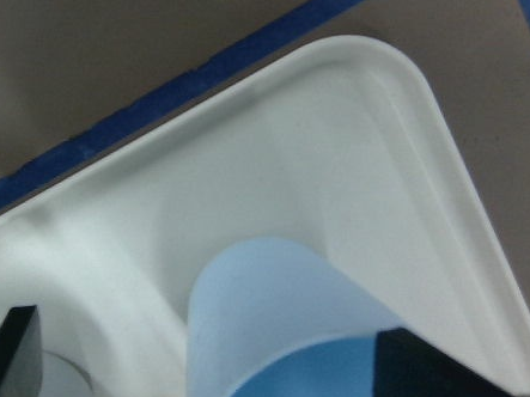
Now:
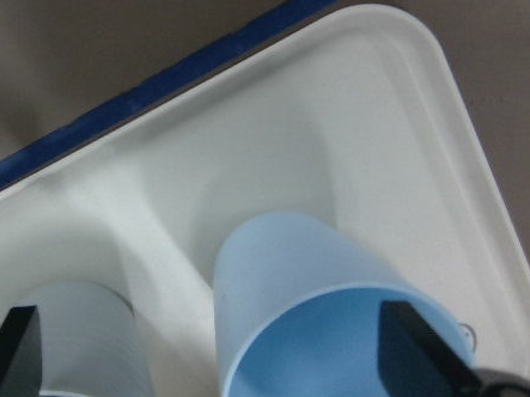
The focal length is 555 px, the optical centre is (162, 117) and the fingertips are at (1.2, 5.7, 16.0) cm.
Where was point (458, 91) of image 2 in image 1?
[448, 129]
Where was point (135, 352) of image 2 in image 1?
out of view
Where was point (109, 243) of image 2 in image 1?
[62, 304]
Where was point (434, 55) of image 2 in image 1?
[421, 91]
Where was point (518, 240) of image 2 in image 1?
[512, 273]
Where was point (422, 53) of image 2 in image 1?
[407, 88]
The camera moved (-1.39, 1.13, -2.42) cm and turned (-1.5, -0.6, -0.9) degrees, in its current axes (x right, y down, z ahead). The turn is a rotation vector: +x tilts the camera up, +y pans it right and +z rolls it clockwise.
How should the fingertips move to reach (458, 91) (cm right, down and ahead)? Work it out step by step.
Same point in image 1: (448, 129)
Lens distortion: small
Without the rotation = (448, 129) rotated by (1.5, 0.6, 0.9) degrees = (455, 119)
Disparity in y = 119 - 91 = 28 px
Pixels from centre = 119 - 117 = 2 px
Depth = (focal length * move down - pixels from centre * move ahead) / disparity = (555 * 1.13 - 2 * (-2.42)) / 28 = (627.15 - (-4.84)) / 28 = 631.99 / 28 = 22.6 cm
Right of the camera = (x - centre x) * depth / focal length = (458 - 162) * 22.6 / 555 = 12.1 cm
Down from the camera = (y - centre y) * depth / focal length = (91 - 117) * 22.6 / 555 = -1.1 cm
From the fingertips = (right, down, depth) - fingertips = (12.1, -1.1, 22.6) - (1.2, 5.7, 16.0) = (10.9, -6.8, 6.6) cm
Between the fingers? no
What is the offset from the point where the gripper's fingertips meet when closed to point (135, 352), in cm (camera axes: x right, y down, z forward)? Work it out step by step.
Same point in image 1: out of view, so can't triangulate
Depth by eye ~ 20.8 cm
Right of the camera = (x - centre x) * depth / focal length = (135 - 162) * 20.8 / 555 = -1.0 cm
Down from the camera = (y - centre y) * depth / focal length = (352 - 117) * 20.8 / 555 = 8.8 cm
From the fingertips = (right, down, depth) - fingertips = (-1.0, 8.8, 20.8) - (1.2, 5.7, 16.0) = (-2.2, 3.1, 4.8) cm
Between the fingers? no
